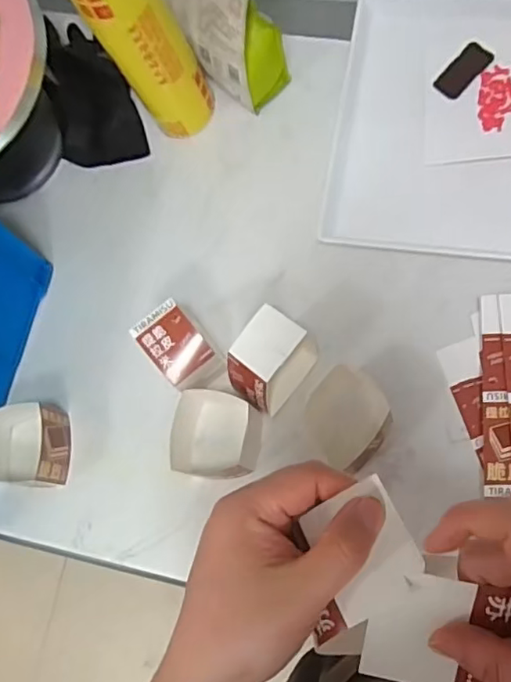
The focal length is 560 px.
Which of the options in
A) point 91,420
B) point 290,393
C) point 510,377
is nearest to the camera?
point 510,377

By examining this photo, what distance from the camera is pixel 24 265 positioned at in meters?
0.791

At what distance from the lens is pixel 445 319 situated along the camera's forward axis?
2.184 feet

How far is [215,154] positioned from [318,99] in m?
0.152

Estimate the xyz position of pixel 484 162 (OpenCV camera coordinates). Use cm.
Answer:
(28.0, -20.8, 70.9)

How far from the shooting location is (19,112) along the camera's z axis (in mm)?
768

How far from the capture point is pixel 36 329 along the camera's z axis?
0.810 metres

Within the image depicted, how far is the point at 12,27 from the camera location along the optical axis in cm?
76.8

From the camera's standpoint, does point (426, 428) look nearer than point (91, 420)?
Yes

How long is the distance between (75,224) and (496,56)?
0.572 metres

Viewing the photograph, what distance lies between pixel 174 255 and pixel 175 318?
172 millimetres

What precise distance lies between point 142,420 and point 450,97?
1.803ft

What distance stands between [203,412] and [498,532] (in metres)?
0.515

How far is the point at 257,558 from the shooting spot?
23.8 centimetres

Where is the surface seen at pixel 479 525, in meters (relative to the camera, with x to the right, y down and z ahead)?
(0.095, 0.078, 0.217)

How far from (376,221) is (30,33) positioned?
431mm

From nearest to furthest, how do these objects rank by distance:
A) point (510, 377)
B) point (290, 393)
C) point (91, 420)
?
point (510, 377)
point (290, 393)
point (91, 420)

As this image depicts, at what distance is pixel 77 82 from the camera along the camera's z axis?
88.4 centimetres

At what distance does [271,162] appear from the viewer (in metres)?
0.811

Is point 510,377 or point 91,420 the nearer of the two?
point 510,377

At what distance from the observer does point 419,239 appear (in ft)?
2.342

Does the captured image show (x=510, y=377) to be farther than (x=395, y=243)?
No

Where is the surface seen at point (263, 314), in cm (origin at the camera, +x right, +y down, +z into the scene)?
(1.3, -2.2, 63.6)
